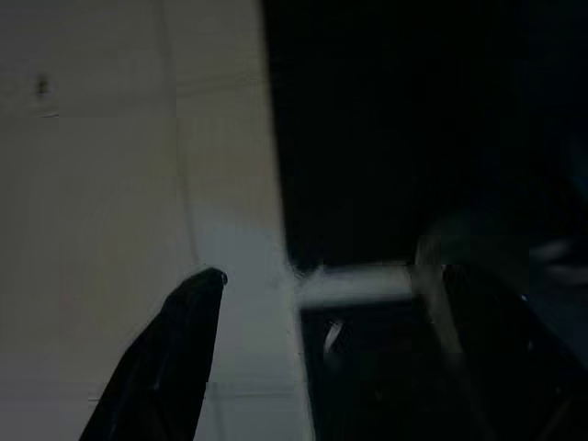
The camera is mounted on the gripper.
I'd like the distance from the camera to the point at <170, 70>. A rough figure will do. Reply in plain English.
It's roughly 43 cm from the lens.
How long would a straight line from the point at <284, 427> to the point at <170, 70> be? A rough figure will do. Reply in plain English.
That's roughly 43 cm.
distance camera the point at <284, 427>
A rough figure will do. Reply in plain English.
Roughly 42 cm.
